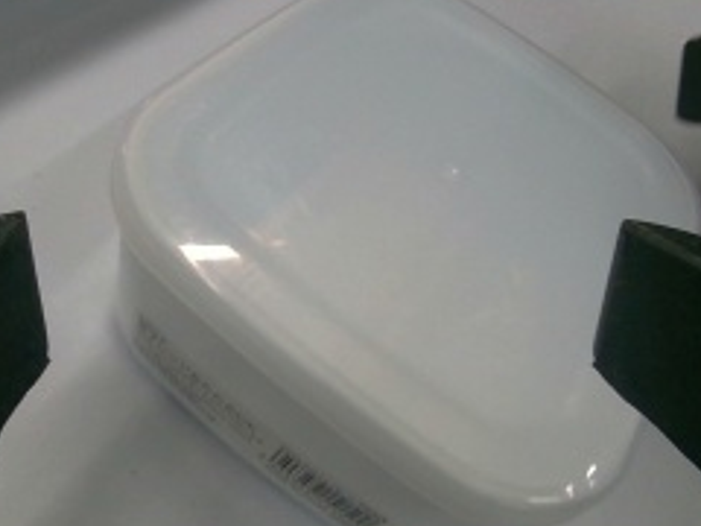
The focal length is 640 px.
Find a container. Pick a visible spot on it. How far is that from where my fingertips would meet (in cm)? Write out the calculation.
Where the fingertips would meet: at (334, 271), depth: about 11.2 cm
Container: at (384, 179), depth: about 13.4 cm
Ahead = object depth - fingertip depth = 13.4 - 11.2 = 2.2 cm
Right of the fingertips: about 1.3 cm
Down from the fingertips: about -1.9 cm
Distance = sqrt(ahead^2 + right^2 + down^2) = sqrt(2.2^2 + 1.3^2 + (-1.9)^2) = 3.2 cm
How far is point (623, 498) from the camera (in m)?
0.184
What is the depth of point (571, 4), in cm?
34.1
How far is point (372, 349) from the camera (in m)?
0.111
